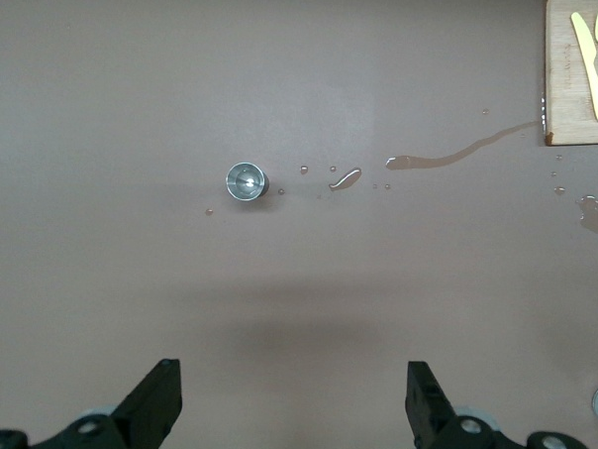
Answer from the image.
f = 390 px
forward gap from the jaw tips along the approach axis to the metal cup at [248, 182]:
0.386 meters
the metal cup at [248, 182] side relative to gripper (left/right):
Left
